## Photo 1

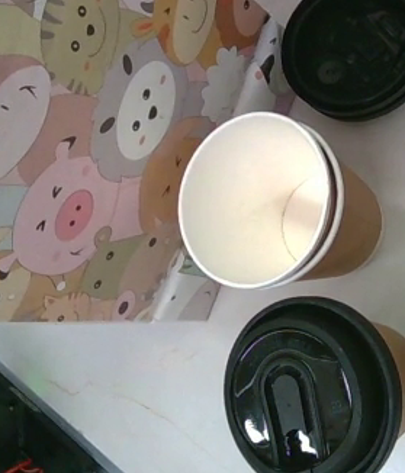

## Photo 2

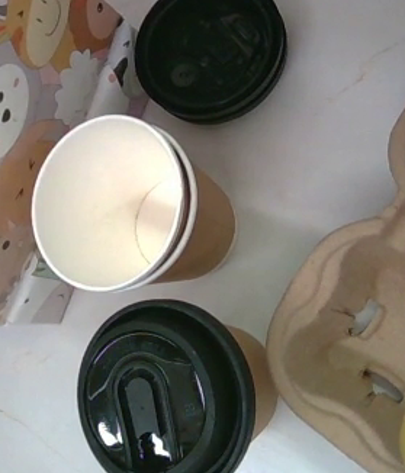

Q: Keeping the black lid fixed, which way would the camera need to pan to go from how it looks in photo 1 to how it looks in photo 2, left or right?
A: right
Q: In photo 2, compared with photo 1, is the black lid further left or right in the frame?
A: left
